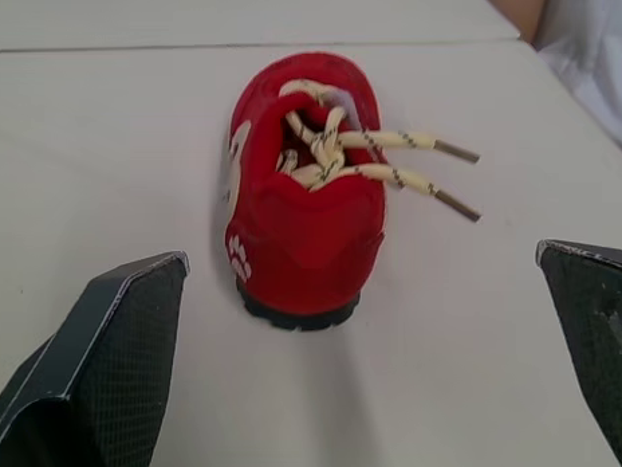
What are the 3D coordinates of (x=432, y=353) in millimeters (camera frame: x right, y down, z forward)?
(45, 44, 192)

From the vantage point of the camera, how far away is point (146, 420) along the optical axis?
7.6cm

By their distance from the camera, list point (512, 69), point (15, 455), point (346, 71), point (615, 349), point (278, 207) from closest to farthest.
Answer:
point (15, 455), point (615, 349), point (278, 207), point (346, 71), point (512, 69)

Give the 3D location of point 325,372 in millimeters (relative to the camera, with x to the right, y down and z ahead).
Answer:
(5, 49, 183)

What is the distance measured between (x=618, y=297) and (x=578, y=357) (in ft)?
0.057

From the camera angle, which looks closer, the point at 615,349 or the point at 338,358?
the point at 615,349

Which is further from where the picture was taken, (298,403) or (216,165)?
(216,165)

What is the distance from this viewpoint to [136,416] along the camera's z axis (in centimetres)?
7.3

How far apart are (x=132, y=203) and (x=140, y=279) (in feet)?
0.503

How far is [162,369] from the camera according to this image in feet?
0.280

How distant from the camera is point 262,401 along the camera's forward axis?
6.80 inches

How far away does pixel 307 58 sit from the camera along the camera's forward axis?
23.8 cm

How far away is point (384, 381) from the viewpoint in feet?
0.602

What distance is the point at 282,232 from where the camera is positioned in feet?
0.547

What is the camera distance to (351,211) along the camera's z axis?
0.553 ft

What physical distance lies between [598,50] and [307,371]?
443 millimetres

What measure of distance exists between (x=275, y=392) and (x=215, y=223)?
0.079 meters

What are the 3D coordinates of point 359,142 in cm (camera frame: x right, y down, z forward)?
(1.8, -3.3, 19.0)

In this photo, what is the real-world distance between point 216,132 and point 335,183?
0.111 metres

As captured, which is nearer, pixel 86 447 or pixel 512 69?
pixel 86 447

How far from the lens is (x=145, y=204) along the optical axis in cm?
22.3

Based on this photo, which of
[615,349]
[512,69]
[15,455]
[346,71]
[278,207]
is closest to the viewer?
[15,455]

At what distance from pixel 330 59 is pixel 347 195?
95 millimetres
